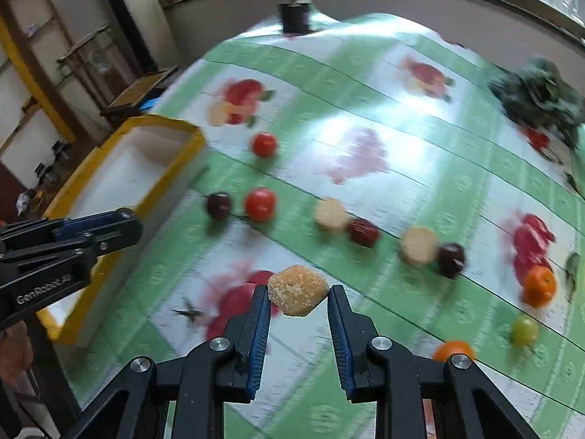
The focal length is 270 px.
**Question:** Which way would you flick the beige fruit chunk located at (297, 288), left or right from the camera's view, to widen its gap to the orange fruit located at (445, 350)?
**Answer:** left

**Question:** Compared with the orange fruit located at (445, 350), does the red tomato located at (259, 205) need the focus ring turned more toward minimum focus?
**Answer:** no

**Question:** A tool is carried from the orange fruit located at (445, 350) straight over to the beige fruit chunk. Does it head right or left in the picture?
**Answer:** left

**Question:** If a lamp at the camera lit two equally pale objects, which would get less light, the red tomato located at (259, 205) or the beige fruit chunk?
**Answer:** the red tomato

